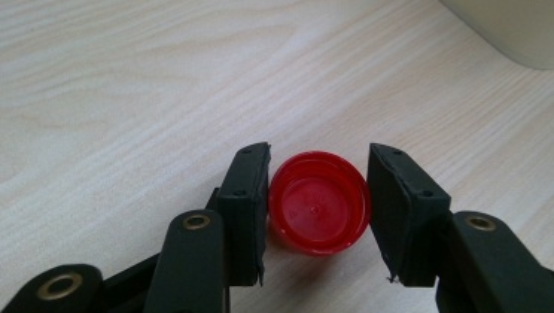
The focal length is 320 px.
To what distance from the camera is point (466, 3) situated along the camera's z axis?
0.17m

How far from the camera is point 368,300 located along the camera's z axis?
0.11 metres

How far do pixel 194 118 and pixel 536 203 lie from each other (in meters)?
0.14

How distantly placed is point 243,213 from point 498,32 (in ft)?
0.54

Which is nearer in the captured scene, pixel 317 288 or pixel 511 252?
pixel 511 252

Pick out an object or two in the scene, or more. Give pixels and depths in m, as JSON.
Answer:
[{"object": "small red bottle cap", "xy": [319, 215], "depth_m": 0.092}]

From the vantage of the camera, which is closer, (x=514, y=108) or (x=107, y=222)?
(x=107, y=222)

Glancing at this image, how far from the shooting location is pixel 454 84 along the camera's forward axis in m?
0.15

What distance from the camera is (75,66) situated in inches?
5.47

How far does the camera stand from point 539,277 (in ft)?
0.17

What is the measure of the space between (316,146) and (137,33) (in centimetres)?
9.7

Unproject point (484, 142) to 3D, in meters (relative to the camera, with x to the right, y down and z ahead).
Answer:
(0.092, -0.006, 0.138)

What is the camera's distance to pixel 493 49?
16.5 cm

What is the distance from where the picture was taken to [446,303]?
6.9cm

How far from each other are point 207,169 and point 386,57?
101 mm

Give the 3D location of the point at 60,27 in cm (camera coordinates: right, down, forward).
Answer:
(-9.6, -5.7, 14.7)

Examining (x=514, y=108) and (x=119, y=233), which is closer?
(x=119, y=233)

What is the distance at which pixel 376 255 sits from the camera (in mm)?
113
